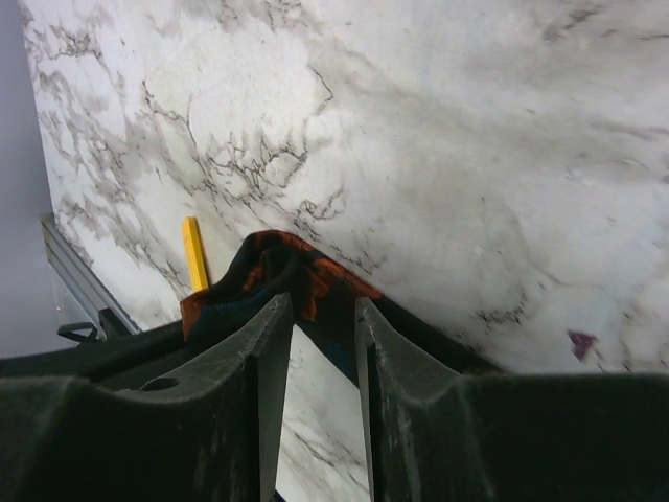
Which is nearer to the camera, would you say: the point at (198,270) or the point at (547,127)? the point at (547,127)
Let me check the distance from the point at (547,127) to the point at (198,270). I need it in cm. 20.6 cm
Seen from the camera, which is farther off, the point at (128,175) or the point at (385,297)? the point at (128,175)
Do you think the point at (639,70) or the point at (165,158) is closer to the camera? the point at (639,70)
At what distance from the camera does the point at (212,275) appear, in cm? 25.3 cm
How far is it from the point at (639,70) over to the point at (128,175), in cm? 31.0 cm
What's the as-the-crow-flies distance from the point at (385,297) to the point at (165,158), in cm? 17.6 cm
